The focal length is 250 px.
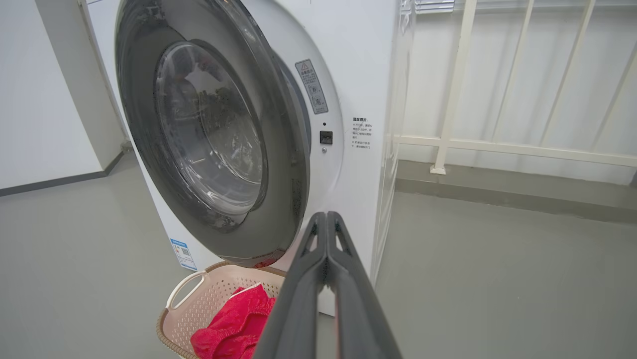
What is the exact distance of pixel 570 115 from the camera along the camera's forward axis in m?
0.98

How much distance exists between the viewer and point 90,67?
140.4cm

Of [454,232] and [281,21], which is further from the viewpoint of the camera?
[454,232]

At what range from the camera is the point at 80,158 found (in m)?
1.48

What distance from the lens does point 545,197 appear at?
969 mm

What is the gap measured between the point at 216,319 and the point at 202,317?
0.06 metres

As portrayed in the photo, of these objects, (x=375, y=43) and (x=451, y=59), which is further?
(x=451, y=59)

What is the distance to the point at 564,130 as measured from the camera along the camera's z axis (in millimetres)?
1008

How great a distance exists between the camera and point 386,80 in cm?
31.4

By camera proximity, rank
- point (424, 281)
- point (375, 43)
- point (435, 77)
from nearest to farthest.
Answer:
point (375, 43) < point (424, 281) < point (435, 77)

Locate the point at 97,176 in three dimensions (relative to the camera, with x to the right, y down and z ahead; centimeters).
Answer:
(-142.8, -15.3, 156.0)

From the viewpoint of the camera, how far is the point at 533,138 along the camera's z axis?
1058mm

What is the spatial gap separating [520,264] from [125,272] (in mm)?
1252

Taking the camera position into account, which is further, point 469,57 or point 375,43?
point 469,57

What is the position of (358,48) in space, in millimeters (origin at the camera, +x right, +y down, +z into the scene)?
(53, -192, 308)

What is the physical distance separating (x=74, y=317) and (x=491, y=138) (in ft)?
5.38

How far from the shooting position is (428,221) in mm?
963

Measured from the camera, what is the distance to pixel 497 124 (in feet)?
3.42

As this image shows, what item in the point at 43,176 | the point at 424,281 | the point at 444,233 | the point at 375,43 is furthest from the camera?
the point at 43,176

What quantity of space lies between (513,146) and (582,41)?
0.42m

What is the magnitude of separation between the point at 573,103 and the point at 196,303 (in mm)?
1541

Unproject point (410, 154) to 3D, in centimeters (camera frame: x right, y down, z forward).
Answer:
(50.1, -24.2, 129.8)

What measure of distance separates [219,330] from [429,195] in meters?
1.03
